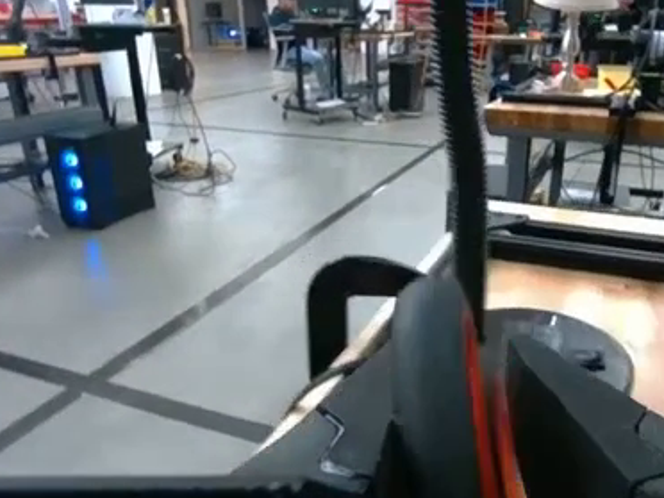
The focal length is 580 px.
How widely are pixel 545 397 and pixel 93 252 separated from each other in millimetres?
3210

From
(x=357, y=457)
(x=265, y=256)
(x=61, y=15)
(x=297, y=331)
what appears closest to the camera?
(x=357, y=457)

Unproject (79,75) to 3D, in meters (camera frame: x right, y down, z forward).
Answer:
(-1.460, -1.015, 3.671)

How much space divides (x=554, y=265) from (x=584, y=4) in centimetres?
151.1

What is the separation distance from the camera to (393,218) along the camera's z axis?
10.952 feet

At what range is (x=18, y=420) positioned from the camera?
1825 millimetres

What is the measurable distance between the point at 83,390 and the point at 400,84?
467.2cm

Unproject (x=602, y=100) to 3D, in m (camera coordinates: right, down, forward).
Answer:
(0.699, -0.385, 1.417)

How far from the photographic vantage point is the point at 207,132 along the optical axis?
5.309 meters

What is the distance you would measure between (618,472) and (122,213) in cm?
362.7

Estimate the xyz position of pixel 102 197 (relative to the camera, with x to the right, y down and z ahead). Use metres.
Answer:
(-1.224, -0.278, 3.361)

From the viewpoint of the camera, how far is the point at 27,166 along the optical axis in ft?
11.608

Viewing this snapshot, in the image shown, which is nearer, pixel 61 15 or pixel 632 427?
pixel 632 427

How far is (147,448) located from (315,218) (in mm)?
1928

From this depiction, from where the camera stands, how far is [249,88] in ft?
19.793

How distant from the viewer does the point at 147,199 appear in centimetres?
361.3

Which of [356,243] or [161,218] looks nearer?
[356,243]

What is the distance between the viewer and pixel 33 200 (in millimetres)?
3823

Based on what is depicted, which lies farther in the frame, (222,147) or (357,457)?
(222,147)

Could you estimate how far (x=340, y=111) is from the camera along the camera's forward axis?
5.978 metres

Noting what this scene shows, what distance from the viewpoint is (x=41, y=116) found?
3426 mm

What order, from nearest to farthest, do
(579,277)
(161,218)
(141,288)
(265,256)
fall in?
1. (579,277)
2. (141,288)
3. (265,256)
4. (161,218)

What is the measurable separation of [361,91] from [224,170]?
221.6 cm
